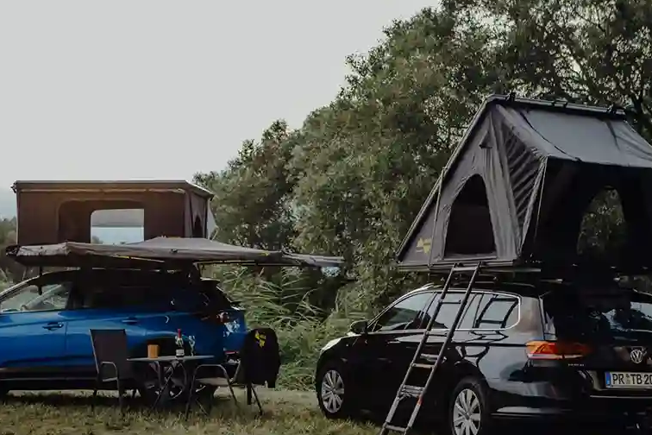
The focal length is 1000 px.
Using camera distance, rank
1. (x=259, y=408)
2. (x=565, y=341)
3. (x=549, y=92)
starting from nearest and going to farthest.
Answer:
(x=565, y=341)
(x=259, y=408)
(x=549, y=92)

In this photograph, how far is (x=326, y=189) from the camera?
19236 mm

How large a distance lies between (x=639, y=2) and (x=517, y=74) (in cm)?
211

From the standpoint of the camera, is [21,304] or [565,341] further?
[21,304]

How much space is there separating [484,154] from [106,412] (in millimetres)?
4586

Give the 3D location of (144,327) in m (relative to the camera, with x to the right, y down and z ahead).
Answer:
(-2.02, 1.22, 11.03)

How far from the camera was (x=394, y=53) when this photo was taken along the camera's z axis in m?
18.6

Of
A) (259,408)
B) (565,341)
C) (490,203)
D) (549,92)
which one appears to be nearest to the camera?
(565,341)

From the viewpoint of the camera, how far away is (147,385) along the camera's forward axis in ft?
34.7

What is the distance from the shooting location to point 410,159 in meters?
16.9

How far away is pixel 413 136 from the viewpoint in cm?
1697

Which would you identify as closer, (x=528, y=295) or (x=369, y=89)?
(x=528, y=295)

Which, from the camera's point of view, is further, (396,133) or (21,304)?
(396,133)

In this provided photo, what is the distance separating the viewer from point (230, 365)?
11162mm

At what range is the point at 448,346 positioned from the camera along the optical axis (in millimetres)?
8593

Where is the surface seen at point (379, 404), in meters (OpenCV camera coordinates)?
(0.53, 1.82, 9.78)

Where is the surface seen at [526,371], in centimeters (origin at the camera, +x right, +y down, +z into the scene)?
(157, 121, 789)

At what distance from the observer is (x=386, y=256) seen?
683 inches

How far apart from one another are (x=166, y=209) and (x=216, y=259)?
411 centimetres

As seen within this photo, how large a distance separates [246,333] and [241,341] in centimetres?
12

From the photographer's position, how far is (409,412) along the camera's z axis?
30.7ft

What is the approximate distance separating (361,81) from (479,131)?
11034mm

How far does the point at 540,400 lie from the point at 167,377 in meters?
4.11
